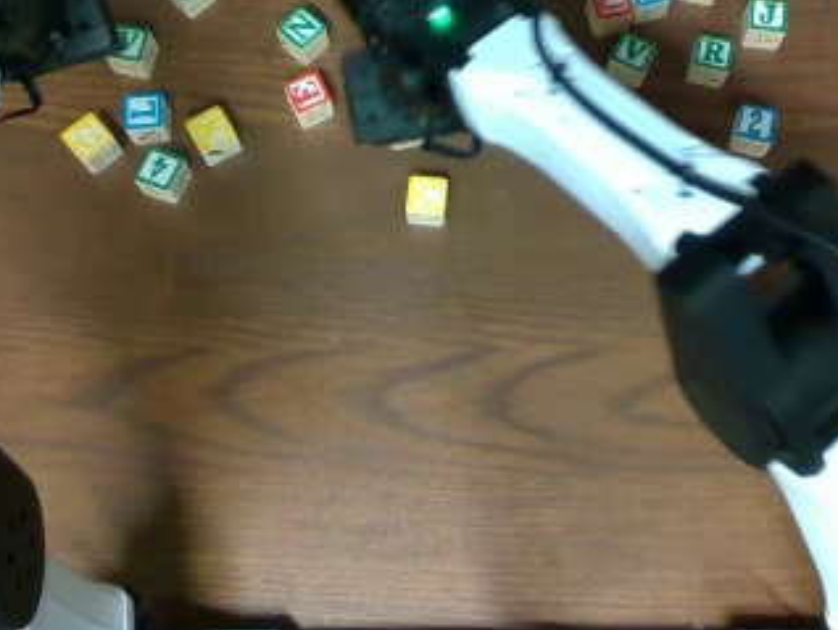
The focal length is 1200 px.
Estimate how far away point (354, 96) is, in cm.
82.8
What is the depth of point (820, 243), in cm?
53.1
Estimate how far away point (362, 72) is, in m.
0.831
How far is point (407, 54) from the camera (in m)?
0.666
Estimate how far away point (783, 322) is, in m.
0.560
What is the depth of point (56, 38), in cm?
70.3
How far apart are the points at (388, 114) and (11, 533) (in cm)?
42.9
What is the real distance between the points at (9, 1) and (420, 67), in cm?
21.6
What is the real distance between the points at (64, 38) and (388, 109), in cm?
22.3
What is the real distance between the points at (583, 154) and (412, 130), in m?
0.269
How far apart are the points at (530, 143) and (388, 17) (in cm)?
13.9
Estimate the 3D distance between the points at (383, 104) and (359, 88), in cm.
2.0
